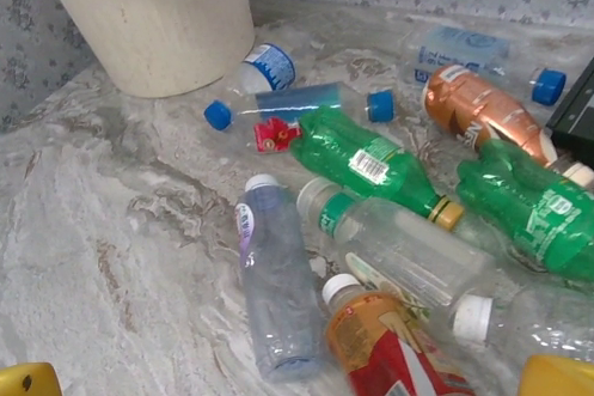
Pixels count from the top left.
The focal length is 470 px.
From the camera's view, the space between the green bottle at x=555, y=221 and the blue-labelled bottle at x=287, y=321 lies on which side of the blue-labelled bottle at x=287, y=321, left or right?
right
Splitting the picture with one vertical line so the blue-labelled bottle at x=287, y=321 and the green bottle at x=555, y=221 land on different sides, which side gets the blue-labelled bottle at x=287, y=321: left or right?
left
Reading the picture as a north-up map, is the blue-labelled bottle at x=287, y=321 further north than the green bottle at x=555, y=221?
no
